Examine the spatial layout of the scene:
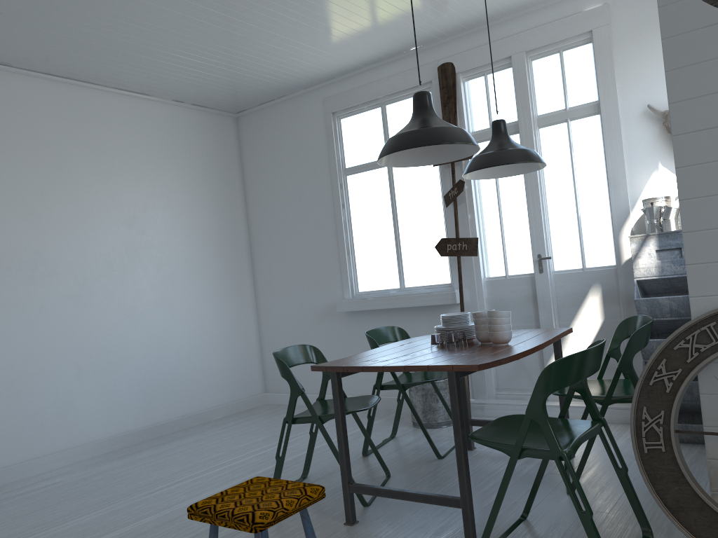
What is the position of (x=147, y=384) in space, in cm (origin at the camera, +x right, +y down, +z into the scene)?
(-221, 110, 650)

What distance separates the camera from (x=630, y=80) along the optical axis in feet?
16.7

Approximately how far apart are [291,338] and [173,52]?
345 centimetres

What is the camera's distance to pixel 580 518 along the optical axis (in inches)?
103

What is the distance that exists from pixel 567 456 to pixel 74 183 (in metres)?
5.28

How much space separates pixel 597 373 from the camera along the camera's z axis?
5439mm

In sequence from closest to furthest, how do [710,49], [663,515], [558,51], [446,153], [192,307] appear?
[710,49] → [663,515] → [446,153] → [558,51] → [192,307]

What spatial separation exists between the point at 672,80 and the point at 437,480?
2789 mm

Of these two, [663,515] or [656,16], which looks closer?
[663,515]

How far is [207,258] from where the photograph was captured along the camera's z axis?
287 inches

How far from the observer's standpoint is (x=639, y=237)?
4532 mm

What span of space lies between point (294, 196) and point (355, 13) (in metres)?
2.53

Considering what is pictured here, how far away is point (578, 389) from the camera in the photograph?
10.4 ft

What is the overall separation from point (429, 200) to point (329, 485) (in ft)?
10.4

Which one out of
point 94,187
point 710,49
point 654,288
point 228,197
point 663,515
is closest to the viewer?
point 710,49

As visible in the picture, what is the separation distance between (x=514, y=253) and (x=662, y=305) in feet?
5.40

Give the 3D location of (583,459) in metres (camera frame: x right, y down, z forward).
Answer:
(1.32, 1.05, 3.65)

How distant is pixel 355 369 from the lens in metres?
3.44

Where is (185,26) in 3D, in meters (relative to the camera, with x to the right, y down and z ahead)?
(-1.45, -2.12, 5.20)

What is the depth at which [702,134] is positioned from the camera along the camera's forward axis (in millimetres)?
2769

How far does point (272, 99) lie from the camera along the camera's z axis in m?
7.43

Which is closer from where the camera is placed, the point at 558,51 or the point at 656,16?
the point at 656,16

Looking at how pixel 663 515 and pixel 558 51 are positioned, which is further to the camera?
pixel 558 51
